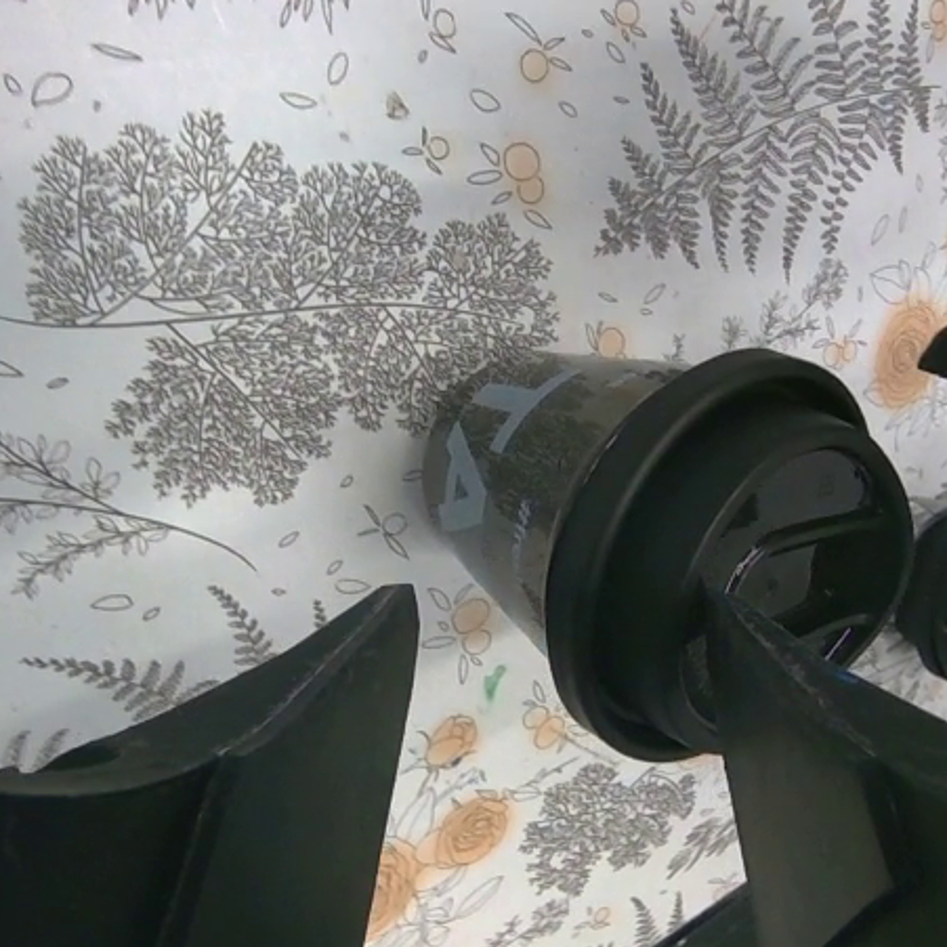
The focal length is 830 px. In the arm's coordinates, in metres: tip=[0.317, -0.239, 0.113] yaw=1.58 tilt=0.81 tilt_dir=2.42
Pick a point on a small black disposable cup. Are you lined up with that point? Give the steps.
Small black disposable cup: at (597, 488)
Going straight down, the gripper lands at: (557, 611)
Error right in the image ≈ 0.007 m
Error up in the image ≈ 0.022 m
Image right, in the arm's axes = (cos(yaw), sin(yaw)) = (cos(1.58), sin(1.58)) = (-0.009, 1.000)
Image up, in the arm's axes = (-sin(yaw), cos(yaw)) = (-1.000, -0.009)
Move = error right × image right + error up × image up = 0.007 × (-0.009, 1.000) + 0.022 × (-1.000, -0.009) = (-0.022, 0.007) m
Target = tip + move = (0.317, -0.239) + (-0.022, 0.007) = (0.295, -0.232) m
Length of the move = √((-0.022)² + 0.007²) = 0.023 m
Lined up (within 0.02 m)? 0.023 ≥ 0.02, so no
